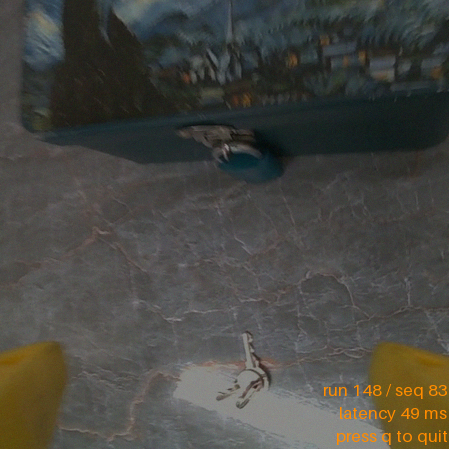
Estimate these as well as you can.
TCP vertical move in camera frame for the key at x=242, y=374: Down.
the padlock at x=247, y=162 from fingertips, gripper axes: Right 1.3 cm, up 2.5 cm and forward 8.9 cm.
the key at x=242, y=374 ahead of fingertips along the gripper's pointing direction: 6.6 cm.
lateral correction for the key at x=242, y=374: Right 1.3 cm.
